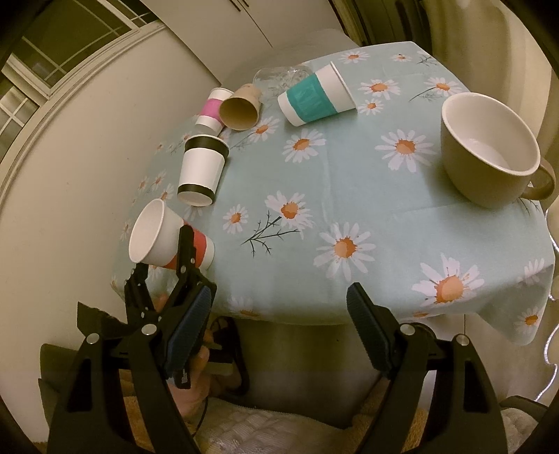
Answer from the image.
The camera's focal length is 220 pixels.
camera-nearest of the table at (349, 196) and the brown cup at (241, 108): the table
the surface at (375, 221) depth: 18 centimetres
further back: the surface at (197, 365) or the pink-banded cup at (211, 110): the pink-banded cup at (211, 110)
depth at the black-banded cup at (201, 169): 27 centimetres
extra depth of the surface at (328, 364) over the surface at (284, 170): 24 centimetres
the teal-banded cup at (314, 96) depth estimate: 22 centimetres
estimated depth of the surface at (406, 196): 17 centimetres
